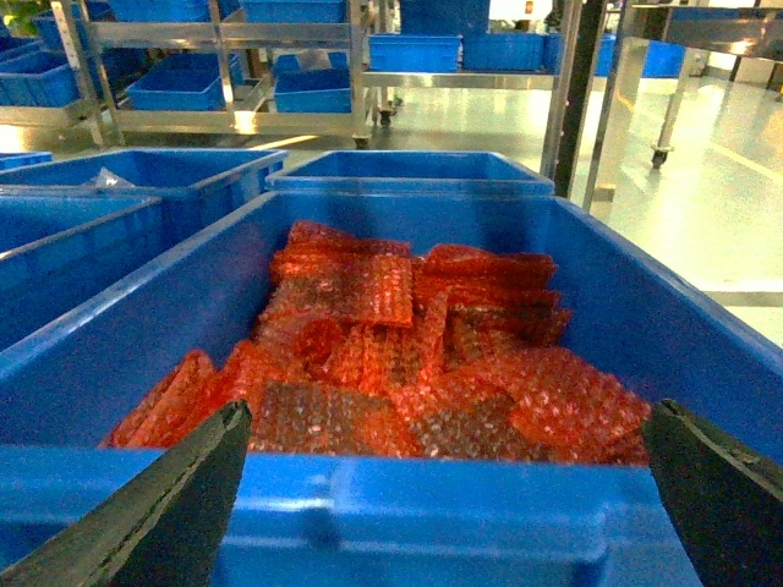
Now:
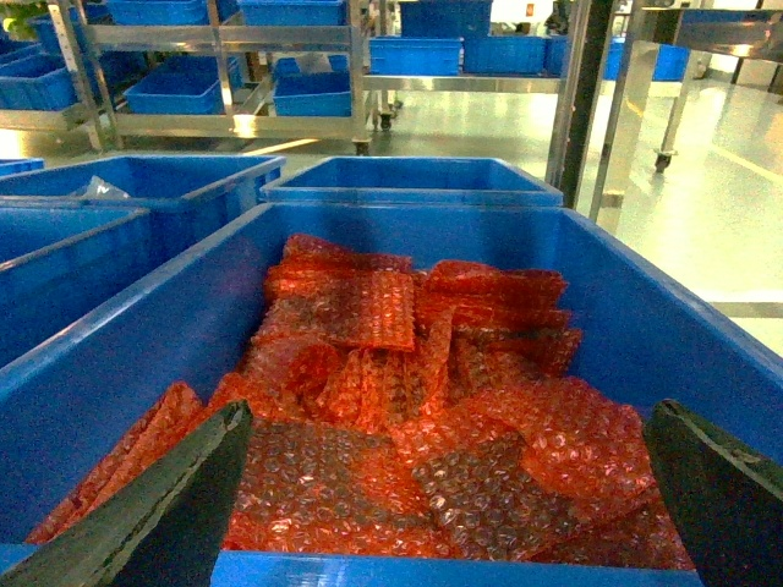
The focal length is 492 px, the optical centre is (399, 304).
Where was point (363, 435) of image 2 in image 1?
[365, 397]
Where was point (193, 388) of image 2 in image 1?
[209, 354]
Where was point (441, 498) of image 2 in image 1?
[435, 448]
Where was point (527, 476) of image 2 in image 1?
[514, 429]
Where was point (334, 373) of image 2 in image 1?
[338, 345]
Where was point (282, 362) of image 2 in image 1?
[289, 336]
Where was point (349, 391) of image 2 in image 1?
[352, 360]
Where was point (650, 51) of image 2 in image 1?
[640, 48]
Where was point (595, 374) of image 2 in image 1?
[582, 350]
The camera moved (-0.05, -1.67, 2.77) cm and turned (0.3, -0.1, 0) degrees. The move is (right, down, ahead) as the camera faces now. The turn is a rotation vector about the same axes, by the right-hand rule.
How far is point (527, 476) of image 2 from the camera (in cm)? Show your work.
Match in image 1: (514, 429)
Lens distortion: small
Without the rotation = (514, 429) rotated by (-0.3, 0.1, 0) degrees = (515, 432)
Disparity in y = 432 - 476 = -44 px
Pixels from centre = 432 - 304 = 128 px
Depth = (focal length * move down - pixels from centre * move ahead) / disparity = (492 * (-1.67) - 128 * 2.77) / (-44) = (-821.64 - 354.56) / (-44) = -1176.2 / (-44) = 26.7 cm
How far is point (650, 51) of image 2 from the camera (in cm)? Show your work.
Match in image 1: (640, 48)
Lens distortion: small
Without the rotation = (640, 48) rotated by (-0.3, 0.1, 0) degrees = (640, 51)
Disparity in x = 640 - 650 = -10 px
Pixels from centre = 640 - 399 = 241 px
Depth = (focal length * move right - pixels from centre * move ahead) / disparity = (492 * (-0.05) - 241 * 2.77) / (-10) = (-24.6 - 667.57) / (-10) = -692.17 / (-10) = 69.2 cm
